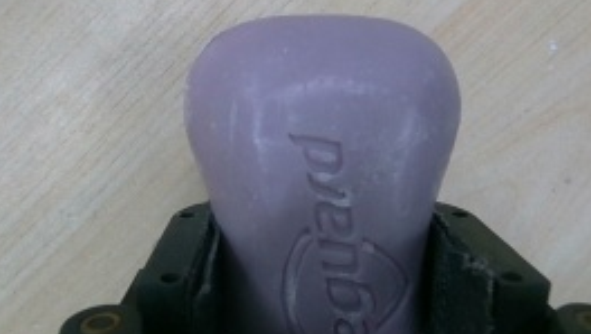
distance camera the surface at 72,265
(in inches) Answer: The camera is 4.9 in from the surface at 72,265.
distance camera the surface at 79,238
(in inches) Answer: The camera is 4.9 in from the surface at 79,238.
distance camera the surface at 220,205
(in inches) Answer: The camera is 3.2 in from the surface at 220,205.
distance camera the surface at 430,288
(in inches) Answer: The camera is 3.4 in from the surface at 430,288.
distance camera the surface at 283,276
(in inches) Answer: The camera is 3.0 in from the surface at 283,276.
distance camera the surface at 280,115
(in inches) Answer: The camera is 2.9 in from the surface at 280,115.
